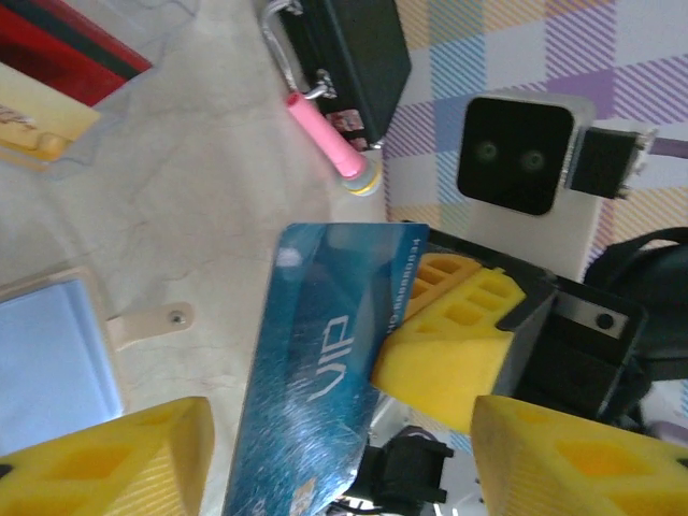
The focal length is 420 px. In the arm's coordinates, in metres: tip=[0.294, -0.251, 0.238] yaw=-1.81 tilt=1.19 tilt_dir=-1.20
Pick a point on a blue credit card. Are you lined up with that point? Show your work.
Blue credit card: pixel (324, 367)
Spot straight below the gripper: (315, 415)
Gap right in the image ≈ -0.002 m
Gap up in the image ≈ 0.012 m
Image right, in the arm's axes = (cos(yaw), sin(yaw)) = (cos(-1.81), sin(-1.81)) = (-0.237, -0.972)
Image up, in the arm's axes = (-sin(yaw), cos(yaw)) = (0.972, -0.237)
Move = gap right × image right + gap up × image up = -0.002 × (-0.237, -0.972) + 0.012 × (0.972, -0.237) = (0.012, -0.001) m
New position = tip + move = (0.294, -0.251) + (0.012, -0.001) = (0.306, -0.252) m
Length of the move = √(0.012² + (-0.001)²) = 0.012 m
Lined up (within 0.02 m)? 0.012 < 0.02, so yes
